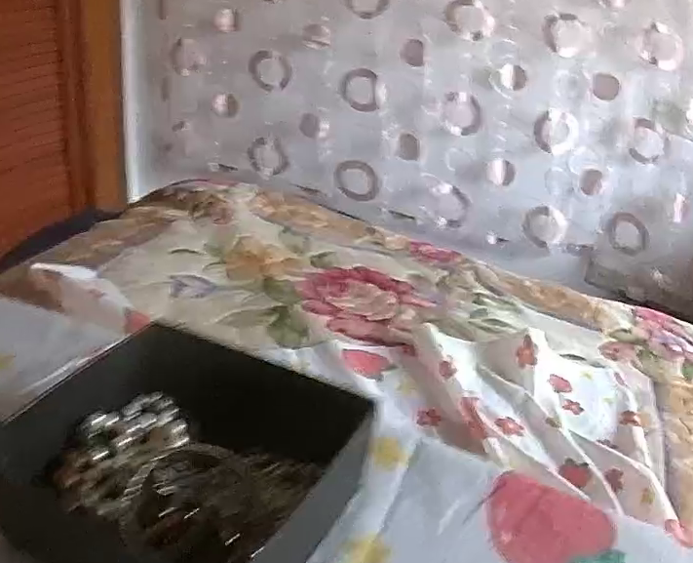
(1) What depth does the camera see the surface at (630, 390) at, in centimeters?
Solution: ~94 cm
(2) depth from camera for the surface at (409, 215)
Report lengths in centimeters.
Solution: ~207 cm
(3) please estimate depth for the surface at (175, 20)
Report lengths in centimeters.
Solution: ~201 cm
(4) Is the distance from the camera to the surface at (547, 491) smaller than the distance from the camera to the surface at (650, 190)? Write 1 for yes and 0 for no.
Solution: 1
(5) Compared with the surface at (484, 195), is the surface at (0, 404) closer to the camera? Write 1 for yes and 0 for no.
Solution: 1
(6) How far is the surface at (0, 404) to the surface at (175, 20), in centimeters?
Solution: ~203 cm
